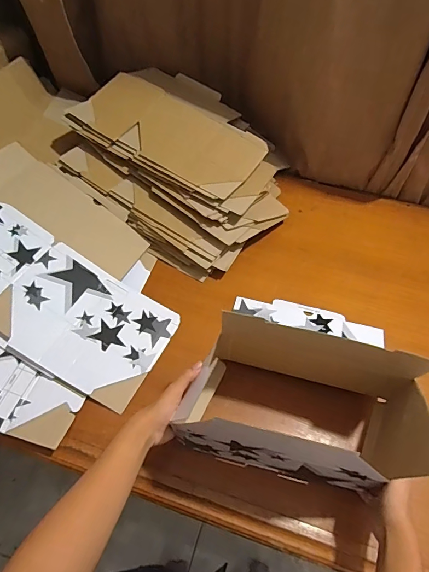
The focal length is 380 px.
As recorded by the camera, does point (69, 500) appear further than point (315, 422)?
No

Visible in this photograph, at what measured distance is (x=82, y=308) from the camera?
2.198 ft

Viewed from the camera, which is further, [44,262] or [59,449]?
[44,262]

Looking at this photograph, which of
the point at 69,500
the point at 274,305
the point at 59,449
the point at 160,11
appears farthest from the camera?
the point at 160,11

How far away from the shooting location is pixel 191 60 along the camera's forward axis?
965 mm

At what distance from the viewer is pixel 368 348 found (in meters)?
0.559

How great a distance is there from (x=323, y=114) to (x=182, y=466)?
2.362ft

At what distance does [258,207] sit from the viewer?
0.798 meters

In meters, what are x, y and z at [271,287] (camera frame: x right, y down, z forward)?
(0.116, 0.003, 0.776)

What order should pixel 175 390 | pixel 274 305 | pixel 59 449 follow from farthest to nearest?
pixel 274 305, pixel 59 449, pixel 175 390

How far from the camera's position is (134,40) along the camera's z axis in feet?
3.045

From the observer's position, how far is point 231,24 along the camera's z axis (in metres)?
0.816

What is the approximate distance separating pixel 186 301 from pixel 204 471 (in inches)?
11.75

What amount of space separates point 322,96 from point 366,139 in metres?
0.135

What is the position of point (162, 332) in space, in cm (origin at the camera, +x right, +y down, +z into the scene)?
(-9.5, 8.5, 68.6)

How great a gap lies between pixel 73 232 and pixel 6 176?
15.6 centimetres

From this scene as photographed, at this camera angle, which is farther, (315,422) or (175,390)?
(315,422)

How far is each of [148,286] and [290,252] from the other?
31.7 centimetres

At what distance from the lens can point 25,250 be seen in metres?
0.674

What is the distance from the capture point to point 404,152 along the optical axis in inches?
31.07

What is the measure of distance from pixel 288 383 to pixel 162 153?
0.509m

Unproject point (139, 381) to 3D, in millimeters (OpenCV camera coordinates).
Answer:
(-125, 160, 630)

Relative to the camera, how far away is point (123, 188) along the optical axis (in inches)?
31.17
